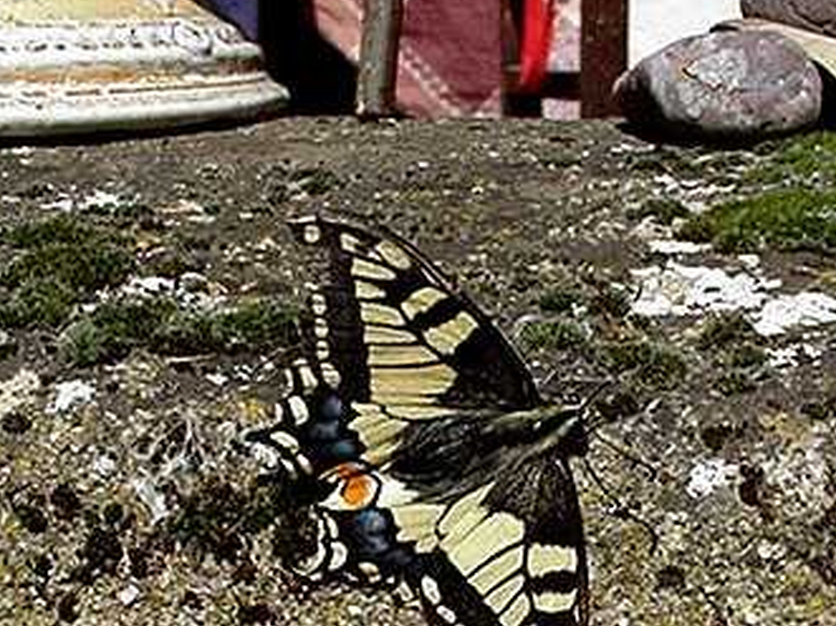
- How far is the butterfly at <438, 465> from where the picture was taken? Tell me briefly.
- The butterfly at <438, 465> lies at roughly 41.2 centimeters from the camera.
- What is the Euclidean distance between the butterfly at <438, 465> and the gray rounded rock at <723, 89>? Tell me briefly.
- Going straight from the butterfly at <438, 465> to the gray rounded rock at <723, 89> covers 12.7 centimeters.
- how long is the thing, the gray rounded rock at <723, 89>
Tell me briefly.
- End to end, the gray rounded rock at <723, 89> spans about 3.4 centimeters.
